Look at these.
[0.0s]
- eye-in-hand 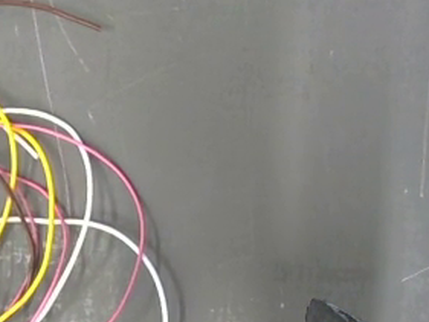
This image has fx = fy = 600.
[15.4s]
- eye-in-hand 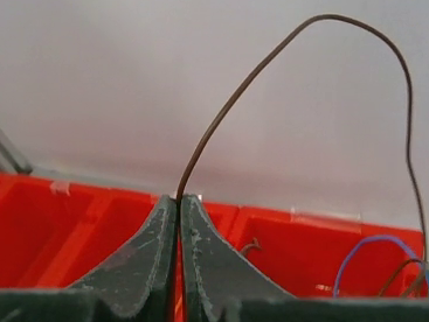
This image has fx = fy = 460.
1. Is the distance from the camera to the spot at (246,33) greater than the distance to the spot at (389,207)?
No.
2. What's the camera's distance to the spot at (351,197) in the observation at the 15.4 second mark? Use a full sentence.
The depth of the spot at (351,197) in the observation at the 15.4 second mark is 37.8 cm.
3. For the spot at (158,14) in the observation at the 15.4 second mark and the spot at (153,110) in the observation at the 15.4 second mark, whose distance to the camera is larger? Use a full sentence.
Of the spot at (158,14) in the observation at the 15.4 second mark and the spot at (153,110) in the observation at the 15.4 second mark, the one farther from the camera is the spot at (153,110) in the observation at the 15.4 second mark.
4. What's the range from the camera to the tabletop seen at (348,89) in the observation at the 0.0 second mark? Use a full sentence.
Measured from the camera, the tabletop seen at (348,89) in the observation at the 0.0 second mark is 20.5 cm away.
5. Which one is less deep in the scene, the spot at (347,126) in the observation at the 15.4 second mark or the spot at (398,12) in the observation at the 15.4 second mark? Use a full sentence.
Depth-wise, of the spot at (347,126) in the observation at the 15.4 second mark and the spot at (398,12) in the observation at the 15.4 second mark, the nearer is the spot at (398,12) in the observation at the 15.4 second mark.
